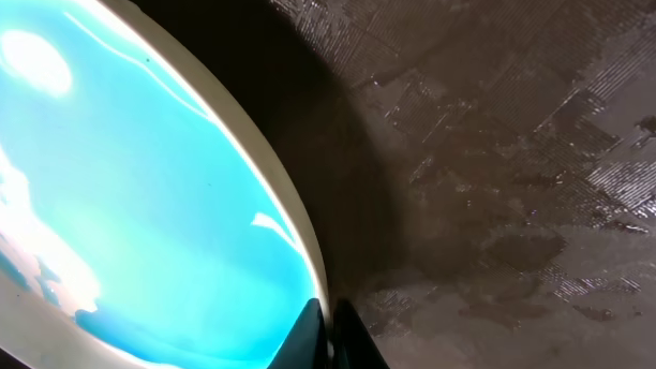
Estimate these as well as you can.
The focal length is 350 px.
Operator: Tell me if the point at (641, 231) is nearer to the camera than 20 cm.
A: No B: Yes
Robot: B: Yes
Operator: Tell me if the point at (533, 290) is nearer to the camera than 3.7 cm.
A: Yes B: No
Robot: B: No
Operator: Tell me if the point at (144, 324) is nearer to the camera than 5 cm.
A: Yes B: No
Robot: B: No
